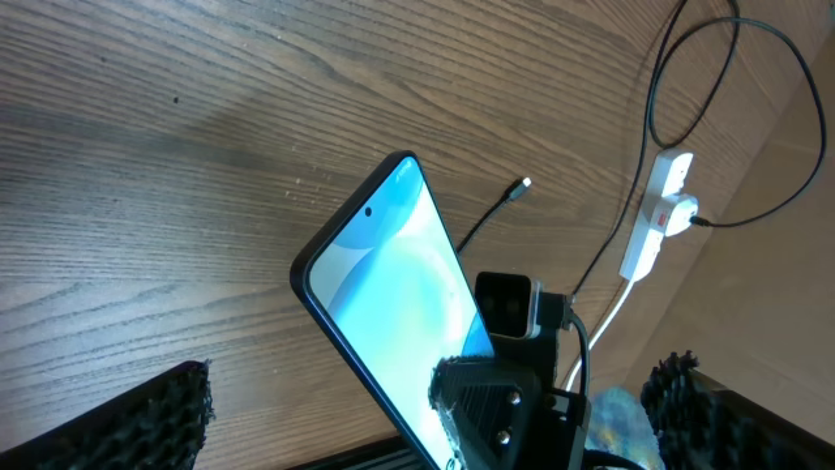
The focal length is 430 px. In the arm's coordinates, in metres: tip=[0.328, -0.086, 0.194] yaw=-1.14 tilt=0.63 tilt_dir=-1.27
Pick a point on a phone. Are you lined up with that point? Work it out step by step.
Phone: at (379, 281)
Going straight down, the gripper lands at: (316, 273)
Error right in the image ≈ 0.024 m
Error up in the image ≈ -0.017 m
Image right, in the arm's axes = (cos(yaw), sin(yaw)) = (cos(-1.14), sin(-1.14)) = (0.418, -0.909)
Image up, in the arm's axes = (-sin(yaw), cos(yaw)) = (0.909, 0.418)
Move = error right × image right + error up × image up = 0.024 × (0.418, -0.909) + (-0.017) × (0.909, 0.418) = (-0.005, -0.029) m
Goal = tip + move = (0.328, -0.086) + (-0.005, -0.029) = (0.323, -0.115) m
Length of the move = √((-0.005)² + (-0.029)²) = 0.029 m
Lined up (within 0.02 m)? 0.029 ≥ 0.02, so no
